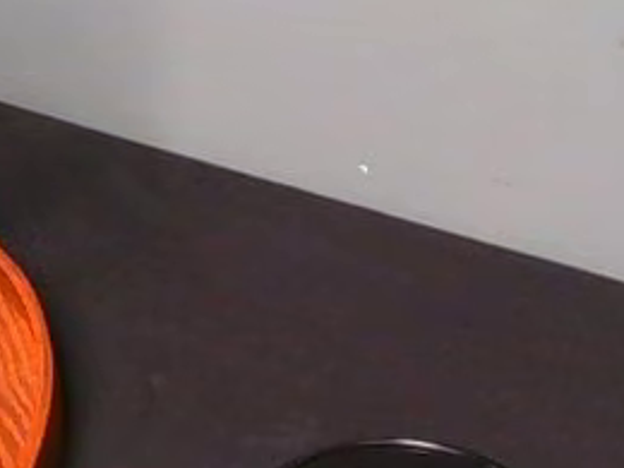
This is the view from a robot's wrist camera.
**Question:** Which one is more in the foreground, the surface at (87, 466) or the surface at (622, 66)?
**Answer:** The surface at (87, 466)

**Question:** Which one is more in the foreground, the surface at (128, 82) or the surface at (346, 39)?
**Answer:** The surface at (346, 39)

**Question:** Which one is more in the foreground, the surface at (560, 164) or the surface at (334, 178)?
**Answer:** The surface at (560, 164)

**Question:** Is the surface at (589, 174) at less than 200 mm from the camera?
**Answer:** No

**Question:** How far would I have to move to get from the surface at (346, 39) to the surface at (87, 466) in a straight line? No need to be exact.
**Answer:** ~202 mm

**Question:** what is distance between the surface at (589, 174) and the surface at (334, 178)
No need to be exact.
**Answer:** ~118 mm

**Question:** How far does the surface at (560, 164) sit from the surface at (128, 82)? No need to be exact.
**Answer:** ~222 mm

